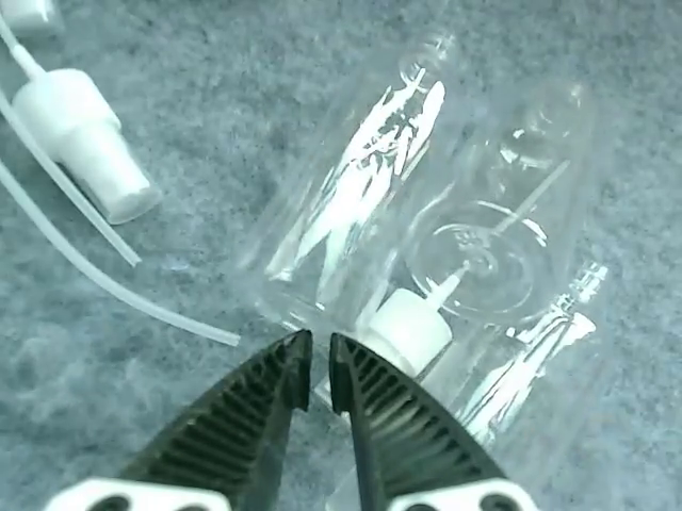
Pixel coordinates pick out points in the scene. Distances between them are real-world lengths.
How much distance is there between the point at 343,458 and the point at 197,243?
0.076 m

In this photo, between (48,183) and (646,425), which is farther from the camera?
(646,425)

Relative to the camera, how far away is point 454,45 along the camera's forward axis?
0.193 metres

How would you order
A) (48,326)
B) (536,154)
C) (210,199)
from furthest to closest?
(536,154) > (210,199) > (48,326)

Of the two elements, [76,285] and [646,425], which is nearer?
[76,285]

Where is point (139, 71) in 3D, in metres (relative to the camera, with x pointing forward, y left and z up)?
(0.154, 0.069, 0.059)

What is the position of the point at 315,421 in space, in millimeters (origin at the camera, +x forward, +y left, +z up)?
(139, 11, -48)

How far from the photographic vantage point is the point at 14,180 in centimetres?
13.5

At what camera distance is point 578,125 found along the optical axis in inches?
7.83

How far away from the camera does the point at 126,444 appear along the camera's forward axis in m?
0.124

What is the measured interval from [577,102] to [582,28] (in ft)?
0.139

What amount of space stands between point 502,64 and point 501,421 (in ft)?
0.456

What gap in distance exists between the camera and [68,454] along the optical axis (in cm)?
12.0

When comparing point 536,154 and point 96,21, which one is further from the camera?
point 536,154

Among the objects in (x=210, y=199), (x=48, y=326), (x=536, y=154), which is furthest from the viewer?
(x=536, y=154)

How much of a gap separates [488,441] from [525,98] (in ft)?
0.435

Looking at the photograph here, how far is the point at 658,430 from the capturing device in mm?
168

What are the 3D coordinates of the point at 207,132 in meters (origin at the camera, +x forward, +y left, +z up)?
(0.154, 0.047, 0.040)

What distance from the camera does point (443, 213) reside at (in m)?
0.168

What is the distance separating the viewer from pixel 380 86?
177mm

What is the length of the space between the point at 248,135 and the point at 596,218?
5.28 inches

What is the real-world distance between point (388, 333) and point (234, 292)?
47mm

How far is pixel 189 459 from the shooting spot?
0.082 metres
